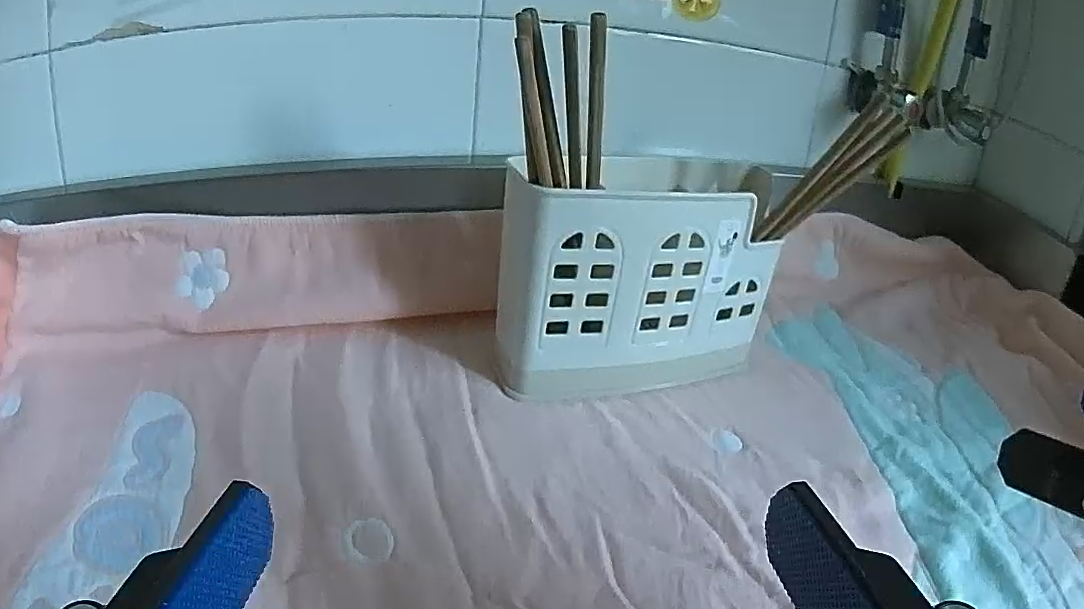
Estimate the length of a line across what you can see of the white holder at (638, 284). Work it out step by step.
Physical size: about 15.6 cm
Opposite edges: (638, 157), (638, 390)
Apparent size = 390 - 157 = 233 px
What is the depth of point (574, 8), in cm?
42.3
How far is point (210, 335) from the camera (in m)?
0.41
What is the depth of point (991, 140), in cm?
59.2
